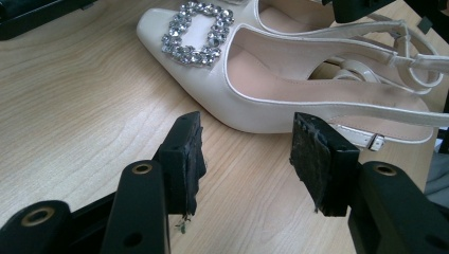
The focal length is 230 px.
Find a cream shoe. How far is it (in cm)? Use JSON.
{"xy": [254, 87], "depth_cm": 19.0}
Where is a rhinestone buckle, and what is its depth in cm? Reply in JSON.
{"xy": [185, 55], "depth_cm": 15.5}
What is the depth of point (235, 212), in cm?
16.9
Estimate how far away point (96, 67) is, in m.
0.17
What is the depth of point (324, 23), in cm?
23.2
